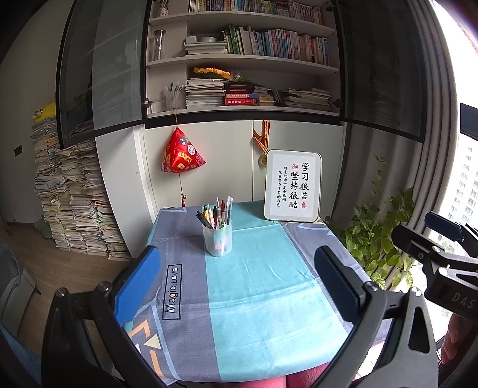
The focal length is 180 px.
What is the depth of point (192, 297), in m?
0.347
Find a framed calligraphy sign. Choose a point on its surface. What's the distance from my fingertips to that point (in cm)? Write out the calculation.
Where the fingertips would meet: at (239, 242), depth ≈ 13.1 cm
Framed calligraphy sign: at (293, 186), depth ≈ 60.6 cm
Ahead = object depth − fingertip depth = 60.6 − 13.1 = 47.5 cm
Right of the fingertips ≈ 18.0 cm
Down from the fingertips ≈ -6.2 cm
Total distance = √(ahead² + right² + down²) = √(47.5² + 18.0² + (-6.2)²) = 51.2 cm
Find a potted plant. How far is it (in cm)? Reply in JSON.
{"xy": [379, 236], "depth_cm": 61.5}
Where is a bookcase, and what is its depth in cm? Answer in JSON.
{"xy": [245, 57], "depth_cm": 68.5}
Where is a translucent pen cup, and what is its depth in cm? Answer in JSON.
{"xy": [217, 240], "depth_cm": 44.7}
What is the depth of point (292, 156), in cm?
60.3
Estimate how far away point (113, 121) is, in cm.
63.9
